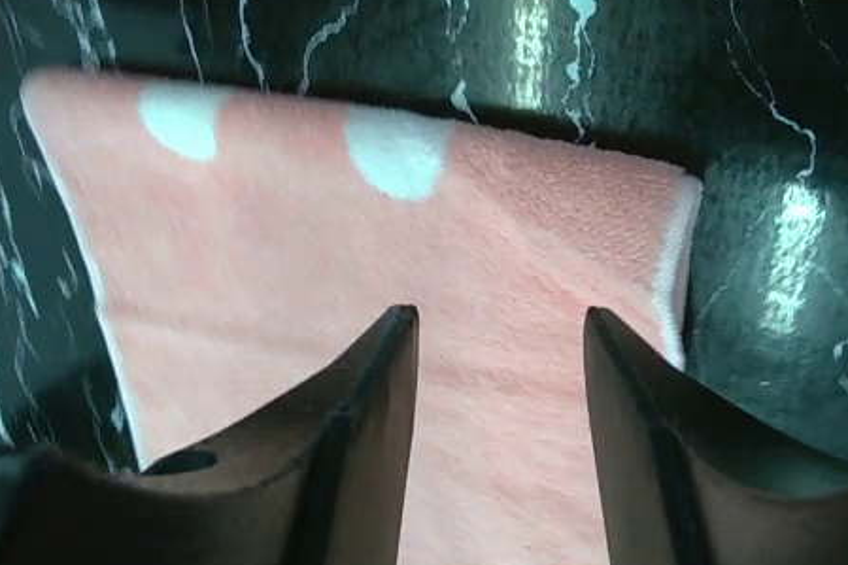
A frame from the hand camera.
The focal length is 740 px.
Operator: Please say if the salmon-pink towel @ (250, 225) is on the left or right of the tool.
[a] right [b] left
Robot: b
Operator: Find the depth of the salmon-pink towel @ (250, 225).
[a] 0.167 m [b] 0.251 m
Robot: b
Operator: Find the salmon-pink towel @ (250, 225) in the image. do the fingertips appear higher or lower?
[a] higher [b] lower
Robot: b
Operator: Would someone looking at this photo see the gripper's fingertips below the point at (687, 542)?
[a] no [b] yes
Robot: a
